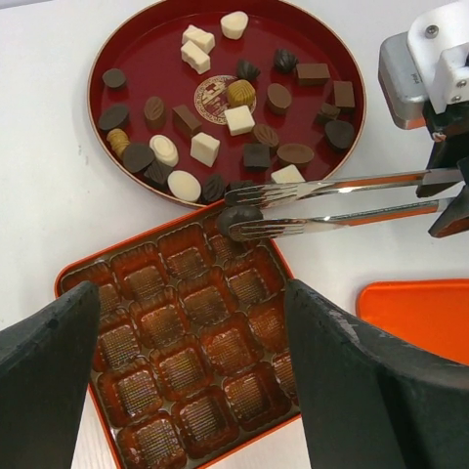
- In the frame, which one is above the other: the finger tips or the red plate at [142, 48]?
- The red plate at [142, 48].
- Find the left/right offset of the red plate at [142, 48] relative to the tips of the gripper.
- 60 mm left.
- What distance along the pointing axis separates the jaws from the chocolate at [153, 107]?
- Approximately 316 mm.
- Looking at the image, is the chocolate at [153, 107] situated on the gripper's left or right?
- Left.
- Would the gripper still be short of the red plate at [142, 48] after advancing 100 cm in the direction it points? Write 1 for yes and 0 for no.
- 0
